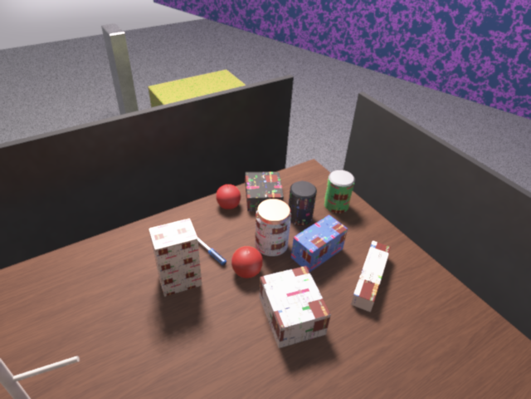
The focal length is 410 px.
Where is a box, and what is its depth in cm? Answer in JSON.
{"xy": [371, 277], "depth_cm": 99.8}
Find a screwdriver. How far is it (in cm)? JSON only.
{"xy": [213, 253], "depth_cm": 106.4}
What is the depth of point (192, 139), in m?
1.321
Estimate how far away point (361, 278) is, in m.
0.993
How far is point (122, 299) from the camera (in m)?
0.969
